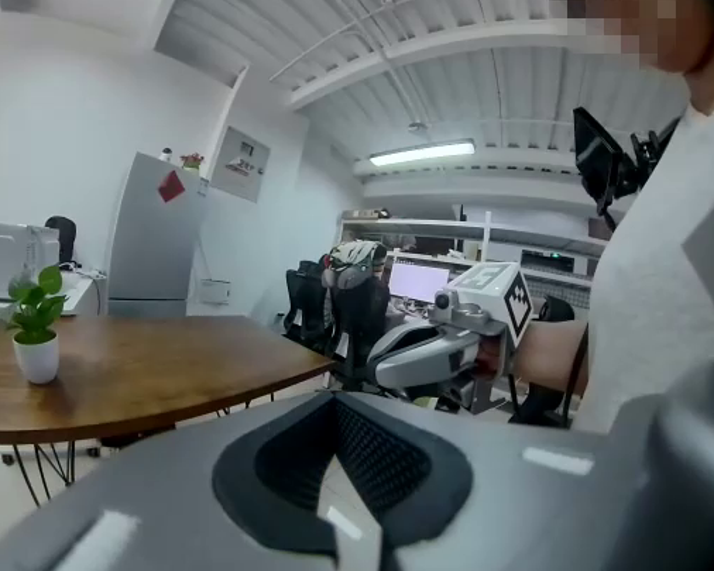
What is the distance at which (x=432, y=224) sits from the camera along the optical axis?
97.25 inches

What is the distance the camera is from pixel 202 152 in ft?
4.66

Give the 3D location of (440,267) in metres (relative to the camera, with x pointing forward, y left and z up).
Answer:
(2.354, -0.947, 0.207)

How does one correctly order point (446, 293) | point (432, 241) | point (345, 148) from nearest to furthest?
point (446, 293) < point (345, 148) < point (432, 241)

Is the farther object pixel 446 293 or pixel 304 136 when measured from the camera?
pixel 304 136

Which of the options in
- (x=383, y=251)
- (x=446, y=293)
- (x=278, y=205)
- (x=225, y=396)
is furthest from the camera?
(x=278, y=205)

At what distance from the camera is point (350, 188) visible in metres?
3.28

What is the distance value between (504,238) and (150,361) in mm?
3038

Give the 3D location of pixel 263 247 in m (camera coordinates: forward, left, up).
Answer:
(2.007, 0.942, 0.393)

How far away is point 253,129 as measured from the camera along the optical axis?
5.308ft

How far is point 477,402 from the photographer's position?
21.3 centimetres

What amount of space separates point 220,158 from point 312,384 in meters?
2.22

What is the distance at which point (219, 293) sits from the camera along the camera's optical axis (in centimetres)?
166.0

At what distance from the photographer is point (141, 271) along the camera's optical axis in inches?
34.53

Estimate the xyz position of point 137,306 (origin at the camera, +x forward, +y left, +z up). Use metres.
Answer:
(0.874, 1.278, -0.120)

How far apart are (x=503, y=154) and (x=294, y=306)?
302.2cm

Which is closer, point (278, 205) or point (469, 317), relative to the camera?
point (469, 317)

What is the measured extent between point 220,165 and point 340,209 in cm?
191.2

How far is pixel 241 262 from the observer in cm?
183.1

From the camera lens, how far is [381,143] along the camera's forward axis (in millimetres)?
2650

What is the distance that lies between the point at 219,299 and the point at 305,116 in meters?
2.27

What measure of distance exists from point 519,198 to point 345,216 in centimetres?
246.6

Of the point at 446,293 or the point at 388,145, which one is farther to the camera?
the point at 388,145
